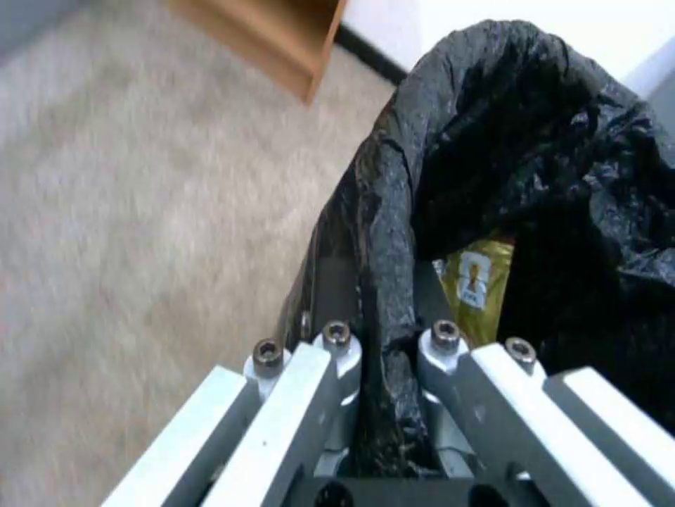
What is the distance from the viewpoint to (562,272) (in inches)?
8.09

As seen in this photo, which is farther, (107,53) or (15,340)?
(107,53)

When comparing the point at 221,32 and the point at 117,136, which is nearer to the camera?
the point at 117,136

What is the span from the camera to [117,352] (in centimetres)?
36.2

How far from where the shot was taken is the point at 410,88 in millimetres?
135

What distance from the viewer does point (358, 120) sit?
842mm

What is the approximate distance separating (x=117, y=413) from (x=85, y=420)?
26 mm

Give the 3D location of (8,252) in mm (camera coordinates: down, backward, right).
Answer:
(0, -360, -351)

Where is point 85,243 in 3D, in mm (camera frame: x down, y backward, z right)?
(-8, -401, -299)

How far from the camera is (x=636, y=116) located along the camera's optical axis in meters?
0.170

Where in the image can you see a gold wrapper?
[480,282]

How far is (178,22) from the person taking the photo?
2.277ft

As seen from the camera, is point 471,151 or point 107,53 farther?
point 107,53

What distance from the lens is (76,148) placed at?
0.455 meters

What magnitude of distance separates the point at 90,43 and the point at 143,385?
0.458m

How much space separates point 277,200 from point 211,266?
0.157m

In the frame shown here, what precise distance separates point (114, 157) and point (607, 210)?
0.549m

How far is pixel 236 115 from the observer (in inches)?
25.19
